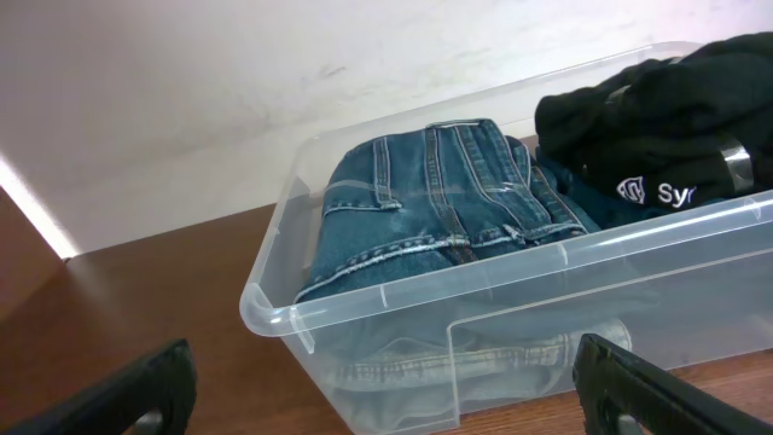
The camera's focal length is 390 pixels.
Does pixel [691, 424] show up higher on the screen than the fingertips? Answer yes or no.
No.
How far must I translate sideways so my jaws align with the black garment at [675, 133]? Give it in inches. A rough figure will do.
Right: 7 in.
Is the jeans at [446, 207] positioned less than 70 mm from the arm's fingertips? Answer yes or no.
No.
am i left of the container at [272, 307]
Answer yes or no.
No.
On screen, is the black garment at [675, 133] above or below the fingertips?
Above.
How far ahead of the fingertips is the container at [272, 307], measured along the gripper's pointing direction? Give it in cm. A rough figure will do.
Approx. 9 cm.
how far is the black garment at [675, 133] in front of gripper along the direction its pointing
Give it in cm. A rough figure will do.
Approx. 17 cm.
